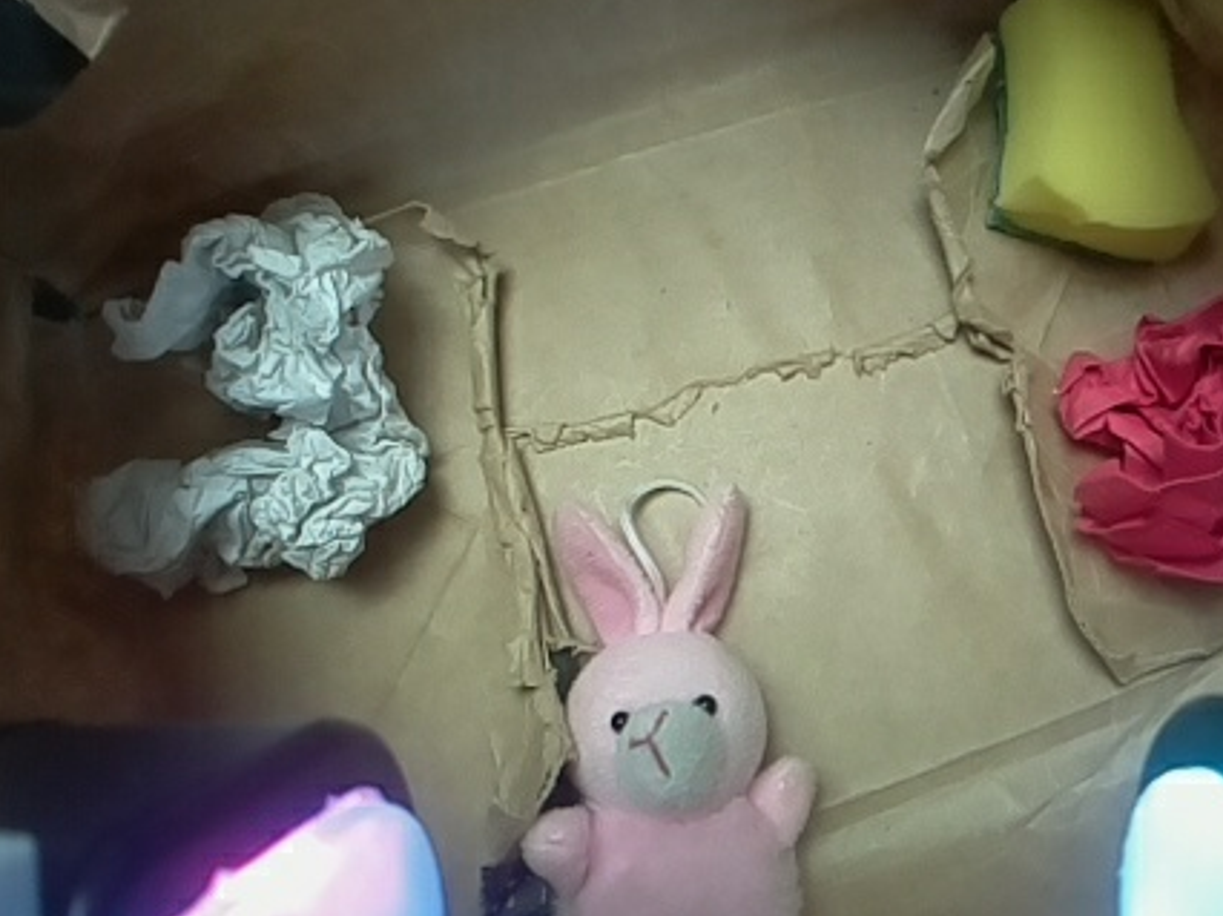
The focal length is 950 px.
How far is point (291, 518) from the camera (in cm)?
16.8
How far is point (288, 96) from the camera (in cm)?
19.5
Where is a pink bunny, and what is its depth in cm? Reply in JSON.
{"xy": [670, 828], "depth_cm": 16.4}
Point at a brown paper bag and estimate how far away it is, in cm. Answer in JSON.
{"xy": [744, 10], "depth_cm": 21.9}
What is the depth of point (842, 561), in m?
0.202
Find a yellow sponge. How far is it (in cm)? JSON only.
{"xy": [1100, 122], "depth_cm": 19.2}
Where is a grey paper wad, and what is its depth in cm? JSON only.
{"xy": [268, 397], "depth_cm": 16.6}
